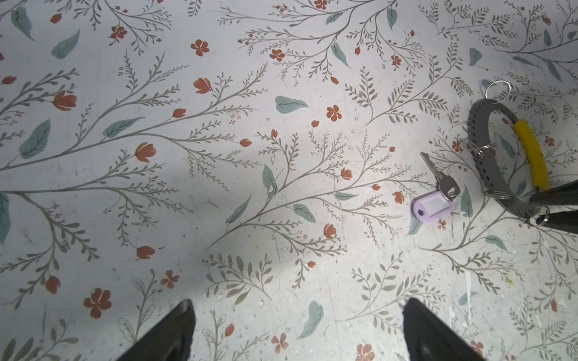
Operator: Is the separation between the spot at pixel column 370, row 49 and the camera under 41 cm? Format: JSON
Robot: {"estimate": true}
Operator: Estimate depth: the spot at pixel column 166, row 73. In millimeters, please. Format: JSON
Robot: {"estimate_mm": 209}
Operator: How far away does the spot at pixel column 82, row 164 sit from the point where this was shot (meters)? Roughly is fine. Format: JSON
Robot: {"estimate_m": 0.18}
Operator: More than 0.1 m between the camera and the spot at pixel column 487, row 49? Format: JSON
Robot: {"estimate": true}
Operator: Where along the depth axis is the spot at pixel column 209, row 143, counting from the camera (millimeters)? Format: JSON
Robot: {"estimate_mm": 198}
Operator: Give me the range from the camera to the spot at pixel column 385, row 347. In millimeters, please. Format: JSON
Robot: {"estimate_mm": 175}
